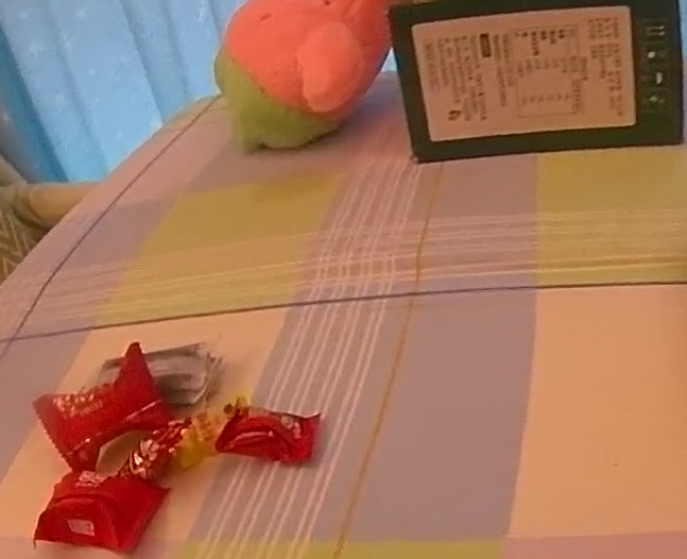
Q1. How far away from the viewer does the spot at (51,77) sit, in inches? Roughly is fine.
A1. 54 in.

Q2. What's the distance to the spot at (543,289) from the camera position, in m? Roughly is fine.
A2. 0.43 m.

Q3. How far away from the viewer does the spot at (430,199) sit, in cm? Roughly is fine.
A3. 55 cm.

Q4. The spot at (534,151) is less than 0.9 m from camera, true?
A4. Yep.

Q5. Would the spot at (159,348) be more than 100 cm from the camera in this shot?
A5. Nope.

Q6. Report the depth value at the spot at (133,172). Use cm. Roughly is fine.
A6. 76 cm.

